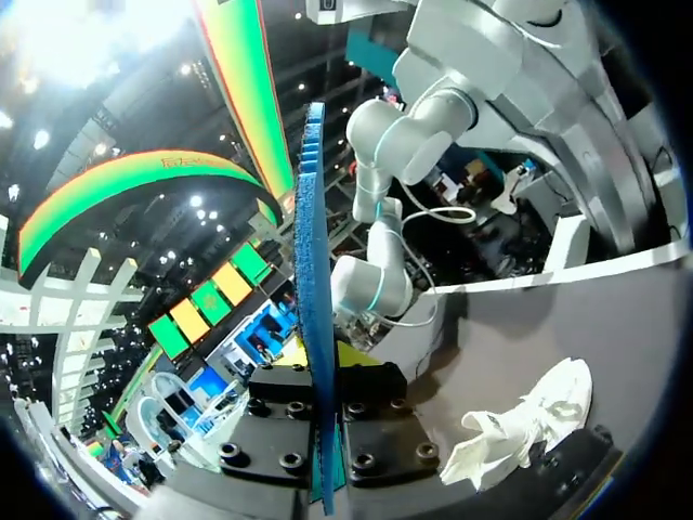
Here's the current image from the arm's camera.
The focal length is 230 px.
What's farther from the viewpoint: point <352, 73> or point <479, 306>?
Point <352, 73>.

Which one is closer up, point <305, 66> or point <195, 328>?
Point <305, 66>.

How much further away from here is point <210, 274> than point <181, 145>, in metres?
Approximately 3.13 m.

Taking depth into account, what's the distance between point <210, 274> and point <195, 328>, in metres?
Approximately 1.89 m.

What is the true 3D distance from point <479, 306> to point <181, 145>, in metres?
Approximately 5.51 m.

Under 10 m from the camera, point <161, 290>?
Yes.

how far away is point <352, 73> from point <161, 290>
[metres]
Approximately 8.46 m.

